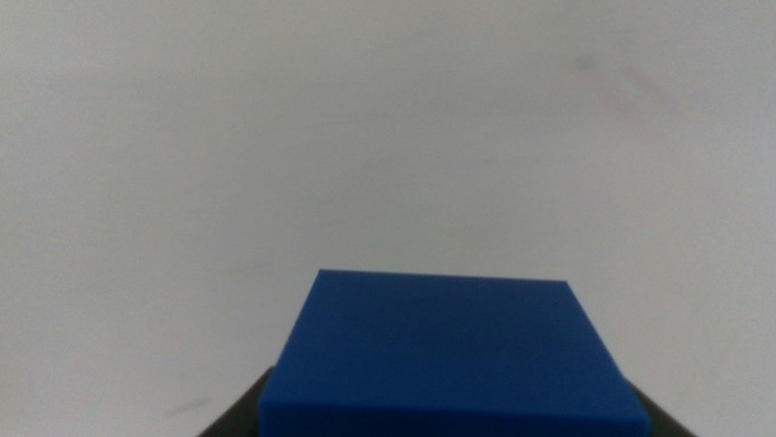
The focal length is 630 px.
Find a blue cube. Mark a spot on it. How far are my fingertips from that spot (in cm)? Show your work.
Where the fingertips would meet: at (432, 420), depth ≈ 11.9 cm
Blue cube: at (448, 394), depth ≈ 8.9 cm
Forward = object depth − fingertip depth = 8.9 − 11.9 = -3.0 cm
Right of the fingertips ≈ 0.0 cm
Down from the fingertips ≈ -1.2 cm
Straight-line distance = √(forward² + right² + down²) = √((-3.0)² + 0.0² + (-1.2)²) = 3.2 cm
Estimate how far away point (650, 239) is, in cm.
21.4
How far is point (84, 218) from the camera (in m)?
0.217
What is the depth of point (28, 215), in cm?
21.7
